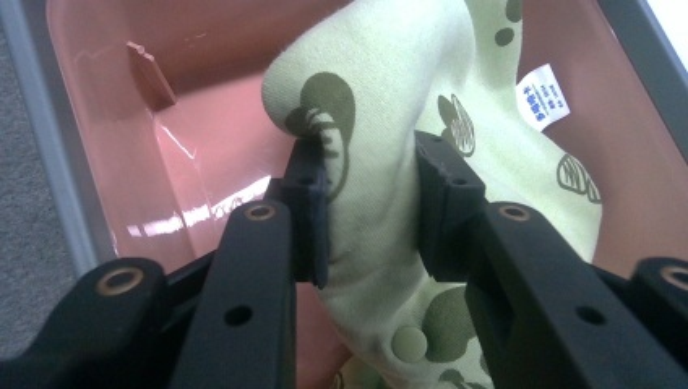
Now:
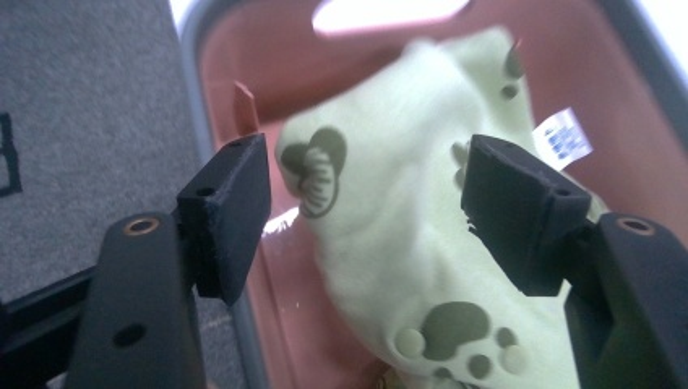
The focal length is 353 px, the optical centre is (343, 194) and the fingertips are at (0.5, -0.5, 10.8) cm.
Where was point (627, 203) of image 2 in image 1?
[596, 167]
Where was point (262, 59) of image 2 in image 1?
[157, 10]
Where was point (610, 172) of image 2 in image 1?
[583, 136]
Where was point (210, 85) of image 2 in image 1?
[71, 52]
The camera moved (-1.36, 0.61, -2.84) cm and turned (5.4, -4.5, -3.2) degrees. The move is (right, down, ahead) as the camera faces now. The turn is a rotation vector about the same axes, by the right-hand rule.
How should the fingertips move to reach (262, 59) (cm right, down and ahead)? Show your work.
Match in image 1: (157, 10)
Lens distortion: small
With the camera's turn undone = (157, 10) rotated by (-5.4, 4.5, 3.2) degrees = (207, 48)
Shift in x = 207 - 262 = -55 px
Pixels from centre = 207 - 343 = -136 px
Depth = (focal length * move right - pixels from centre * move ahead) / shift = (353 * (-1.36) - (-136) * (-2.84)) / (-55) = (-480.08 - 386.24) / (-55) = -866.32 / (-55) = 15.8 cm
Right of the camera = (x - centre x) * depth / focal length = (262 - 343) * 15.8 / 353 = -3.6 cm
Down from the camera = (y - centre y) * depth / focal length = (59 - 194) * 15.8 / 353 = -6.0 cm
From the fingertips = (right, down, depth) - fingertips = (-3.6, -6.0, 15.8) - (0.5, -0.5, 10.8) = (-4.1, -5.5, 5.0) cm
Between the fingers? no
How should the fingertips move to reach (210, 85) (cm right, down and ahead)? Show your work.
Match in image 1: (71, 52)
Lens distortion: small
With the camera's turn undone = (71, 52) rotated by (-5.4, 4.5, 3.2) degrees = (127, 83)
Shift in x = 127 - 210 = -83 px
Pixels from centre = 127 - 343 = -216 px
Depth = (focal length * move right - pixels from centre * move ahead) / shift = (353 * (-1.36) - (-216) * (-2.84)) / (-83) = (-480.08 - 613.44) / (-83) = -1093.52 / (-83) = 13.2 cm
Right of the camera = (x - centre x) * depth / focal length = (210 - 343) * 13.2 / 353 = -5.0 cm
Down from the camera = (y - centre y) * depth / focal length = (85 - 194) * 13.2 / 353 = -4.1 cm
From the fingertips = (right, down, depth) - fingertips = (-5.0, -4.1, 13.2) - (0.5, -0.5, 10.8) = (-5.5, -3.6, 2.4) cm
Between the fingers? no
